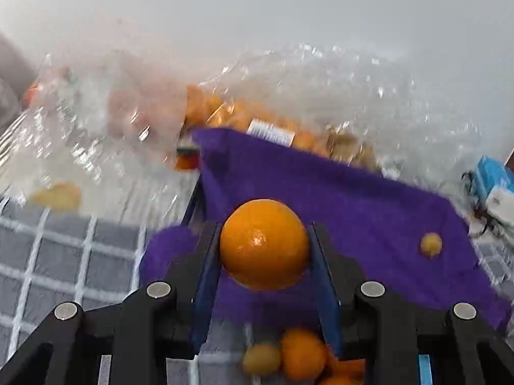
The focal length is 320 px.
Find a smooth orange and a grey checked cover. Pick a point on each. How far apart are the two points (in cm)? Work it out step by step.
Smooth orange: at (264, 241), depth ≈ 10.2 cm
Grey checked cover: at (41, 262), depth ≈ 17.8 cm
Difference across the image ≈ 17.3 cm
Depth difference = 17.8 - 10.2 = 7.6 cm
Straight-line distance = √(difference across the image² + depth difference²) = √(17.3² + 7.6²) = 18.9 cm
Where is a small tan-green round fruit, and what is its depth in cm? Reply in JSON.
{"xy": [262, 358], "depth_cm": 17.0}
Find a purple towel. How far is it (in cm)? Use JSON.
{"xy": [378, 220], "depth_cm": 34.9}
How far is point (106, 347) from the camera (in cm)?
6.1
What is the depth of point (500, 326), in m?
0.222
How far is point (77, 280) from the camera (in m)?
0.183
